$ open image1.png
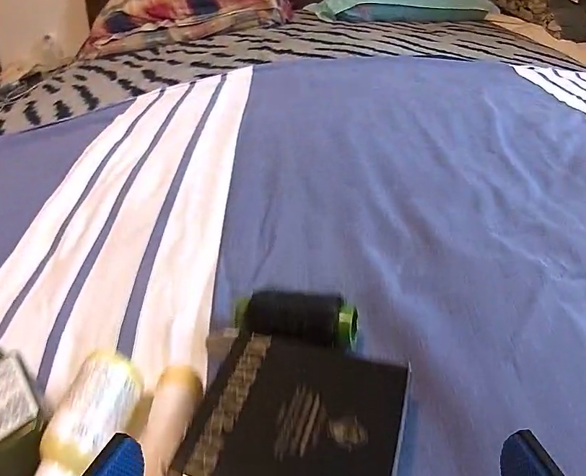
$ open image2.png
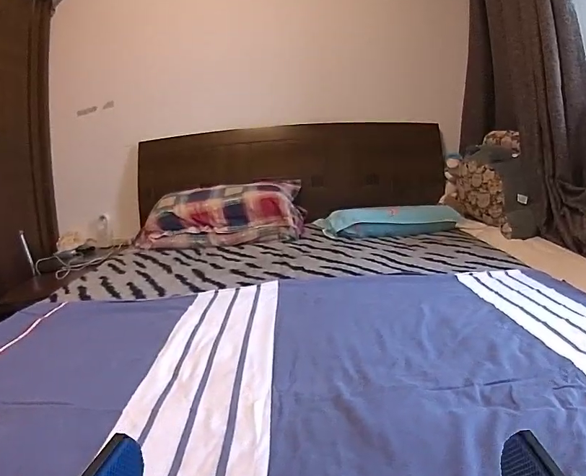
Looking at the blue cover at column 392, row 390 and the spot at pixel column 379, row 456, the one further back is the blue cover at column 392, row 390.
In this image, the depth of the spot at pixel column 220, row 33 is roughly 208.3 cm.
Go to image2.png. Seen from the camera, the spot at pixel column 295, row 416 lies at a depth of 48.6 cm.
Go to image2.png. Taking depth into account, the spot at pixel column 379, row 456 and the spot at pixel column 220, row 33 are 216.3 cm apart.
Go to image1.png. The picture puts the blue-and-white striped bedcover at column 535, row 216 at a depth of 28.3 cm.
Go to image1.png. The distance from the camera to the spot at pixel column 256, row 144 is 41.8 cm.
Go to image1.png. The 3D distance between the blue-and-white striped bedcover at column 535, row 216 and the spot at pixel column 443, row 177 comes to 8.0 cm.
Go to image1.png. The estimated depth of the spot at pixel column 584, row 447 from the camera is 13.1 cm.
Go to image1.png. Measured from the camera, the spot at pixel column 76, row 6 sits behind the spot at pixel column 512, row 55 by 70.2 cm.
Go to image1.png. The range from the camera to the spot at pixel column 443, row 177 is 33.4 cm.
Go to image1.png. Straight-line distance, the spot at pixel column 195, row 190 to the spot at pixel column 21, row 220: 19.0 cm.
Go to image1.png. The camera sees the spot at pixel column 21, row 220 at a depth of 38.1 cm.
